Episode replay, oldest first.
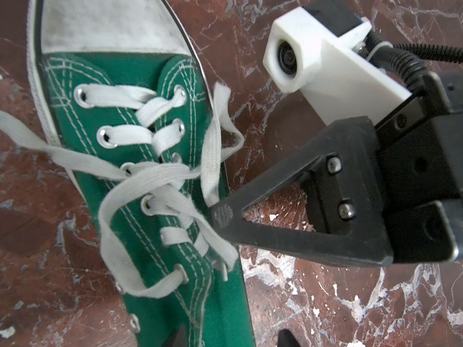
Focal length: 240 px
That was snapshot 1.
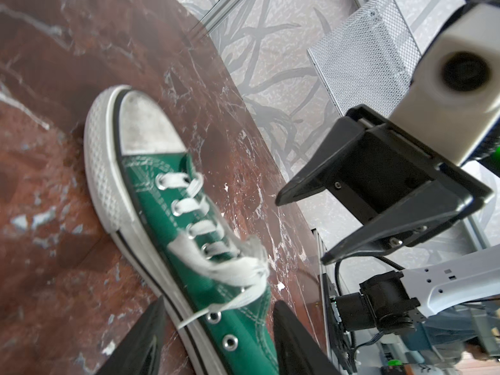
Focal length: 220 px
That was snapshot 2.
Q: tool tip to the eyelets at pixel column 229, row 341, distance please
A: 4.7cm
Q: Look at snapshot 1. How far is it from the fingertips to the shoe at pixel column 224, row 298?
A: 4.0cm
